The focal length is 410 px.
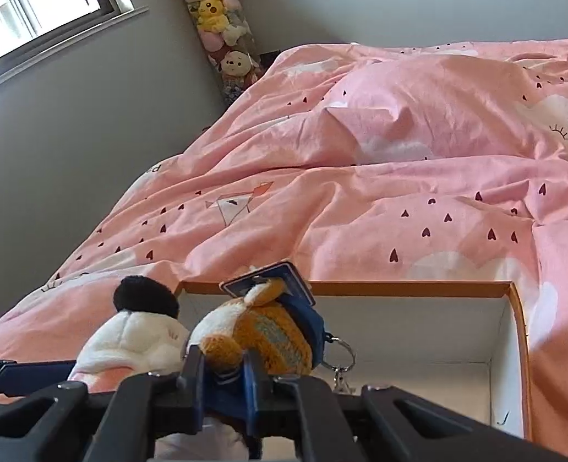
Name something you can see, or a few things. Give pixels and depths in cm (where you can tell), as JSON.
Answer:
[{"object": "open box", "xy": [514, 327], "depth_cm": 27.7}, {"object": "dog plush", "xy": [261, 333]}]

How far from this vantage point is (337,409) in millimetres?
81

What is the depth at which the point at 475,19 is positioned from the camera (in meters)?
1.573

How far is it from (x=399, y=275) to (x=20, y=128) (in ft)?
4.613

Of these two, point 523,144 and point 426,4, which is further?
point 426,4

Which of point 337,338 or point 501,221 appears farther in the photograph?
point 501,221

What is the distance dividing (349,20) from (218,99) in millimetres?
835

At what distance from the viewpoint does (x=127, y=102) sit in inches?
65.50

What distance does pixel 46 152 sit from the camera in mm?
1347

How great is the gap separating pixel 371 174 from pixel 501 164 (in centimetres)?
21.0

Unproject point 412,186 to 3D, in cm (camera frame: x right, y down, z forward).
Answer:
(18.9, -6.5, 58.2)

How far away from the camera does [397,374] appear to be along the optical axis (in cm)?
37.3

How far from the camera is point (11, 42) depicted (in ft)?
4.846

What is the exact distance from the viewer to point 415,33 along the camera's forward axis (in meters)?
1.757

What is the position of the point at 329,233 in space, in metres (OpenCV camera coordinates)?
(0.055, 0.002, 0.502)

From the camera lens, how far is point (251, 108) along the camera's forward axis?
0.943 meters

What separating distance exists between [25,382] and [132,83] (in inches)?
69.32

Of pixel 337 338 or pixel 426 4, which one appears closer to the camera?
pixel 337 338
